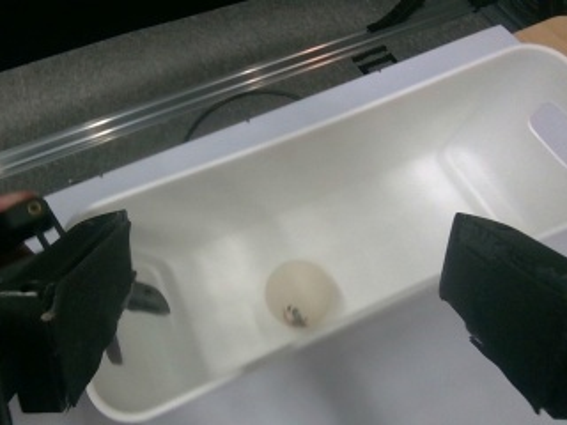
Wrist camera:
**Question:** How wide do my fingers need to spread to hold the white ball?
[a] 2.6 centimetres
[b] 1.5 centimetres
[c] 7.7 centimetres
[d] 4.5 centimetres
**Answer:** [d] 4.5 centimetres

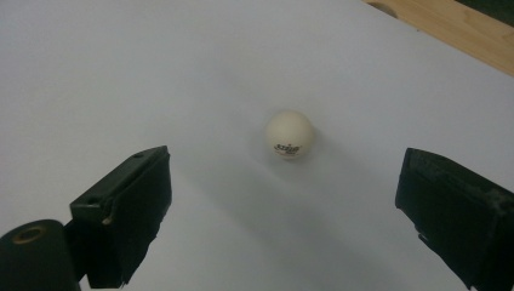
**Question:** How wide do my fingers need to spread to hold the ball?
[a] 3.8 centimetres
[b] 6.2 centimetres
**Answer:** [a] 3.8 centimetres

